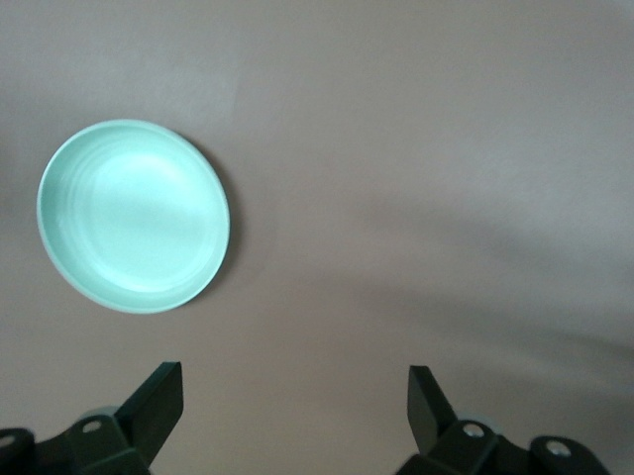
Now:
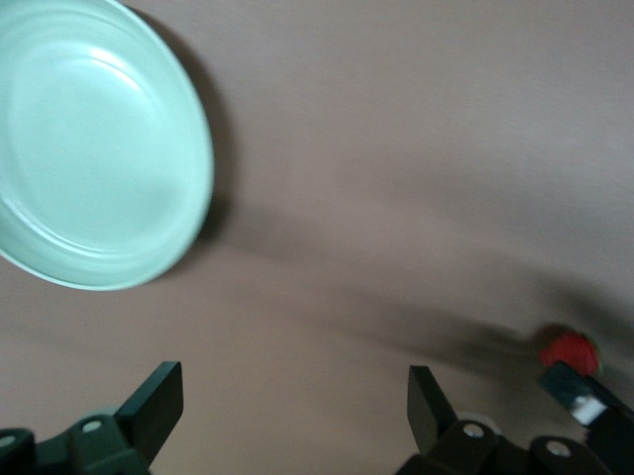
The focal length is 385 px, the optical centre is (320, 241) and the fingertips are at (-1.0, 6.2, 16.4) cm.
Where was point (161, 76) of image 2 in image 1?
[191, 166]
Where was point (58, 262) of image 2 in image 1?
[118, 293]
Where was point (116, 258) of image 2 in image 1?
[160, 290]
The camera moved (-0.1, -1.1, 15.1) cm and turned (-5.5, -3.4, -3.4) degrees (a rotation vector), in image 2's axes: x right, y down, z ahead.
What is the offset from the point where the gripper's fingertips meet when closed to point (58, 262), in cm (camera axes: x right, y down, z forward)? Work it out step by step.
Same point in image 1: (118, 293)
Lens distortion: small
With the camera's turn undone = (118, 293) rotated by (5.5, 3.4, 3.4) degrees = (146, 244)
Parallax in x = 146 − 58 = 88 px
Pixels from centre = 146 − 320 = -174 px
Depth = (focal length × move right − pixels from centre × move ahead) ÷ parallax = (385 × (-0.1) − (-174) × 15.1) ÷ 88 = (-38.5 − (-2627.4)) ÷ 88 = 2588.9 ÷ 88 = 29.4 cm
Right of the camera ≈ -20.2 cm
Down from the camera ≈ 1.6 cm
From the fingertips = (right, down, depth) − fingertips = (-20.2, 1.6, 29.4) − (-1.0, 6.2, 16.4) = (-19.2, -4.6, 13.0) cm
Would closing now pinch that exact spot? no
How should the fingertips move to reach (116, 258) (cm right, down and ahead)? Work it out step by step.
Same point in image 1: (160, 290)
Lens distortion: small
With the camera's turn undone = (160, 290) rotated by (5.5, 3.4, 3.4) degrees = (186, 244)
Parallax in x = 186 − 116 = 70 px
Pixels from centre = 186 − 320 = -134 px
Depth = (focal length × move right − pixels from centre × move ahead) ÷ parallax = (385 × (-0.1) − (-134) × 15.1) ÷ 70 = (-38.5 − (-2023.4)) ÷ 70 = 1984.9 ÷ 70 = 28.4 cm
Right of the camera = (x − centre x) × depth ÷ focal length = (116 − 320) × 28.4 ÷ 385 = -15.0 cm
Down from the camera = (y − centre y) × depth ÷ focal length = (258 − 241) × 28.4 ÷ 385 = 1.3 cm
From the fingertips = (right, down, depth) − fingertips = (-15.0, 1.3, 28.4) − (-1.0, 6.2, 16.4) = (-14.0, -4.9, 12.0) cm
Would closing now pinch that exact spot? no
